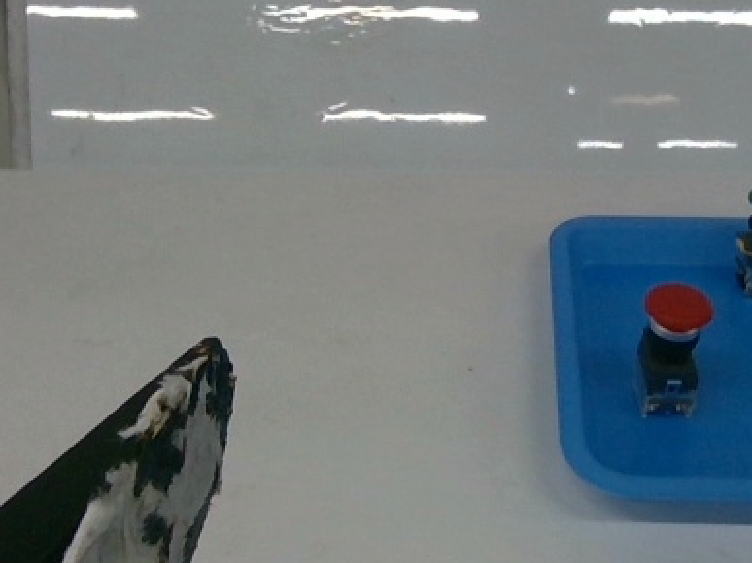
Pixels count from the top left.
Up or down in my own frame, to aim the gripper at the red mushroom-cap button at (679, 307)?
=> down
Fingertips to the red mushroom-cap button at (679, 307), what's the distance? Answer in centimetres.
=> 34.6 cm
